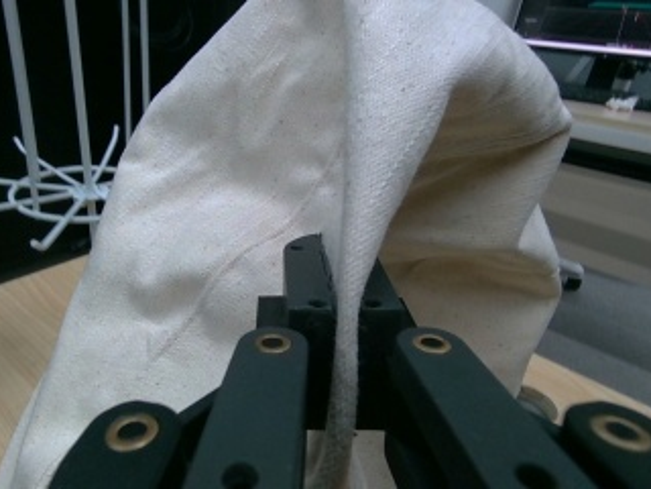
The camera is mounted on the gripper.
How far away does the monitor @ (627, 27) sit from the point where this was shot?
approximately 1410 mm
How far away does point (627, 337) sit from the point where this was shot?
approximately 1675 mm
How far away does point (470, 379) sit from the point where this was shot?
approximately 64 mm
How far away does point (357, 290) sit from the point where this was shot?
approximately 84 mm
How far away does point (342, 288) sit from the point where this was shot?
approximately 84 mm
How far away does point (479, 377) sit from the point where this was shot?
approximately 65 mm
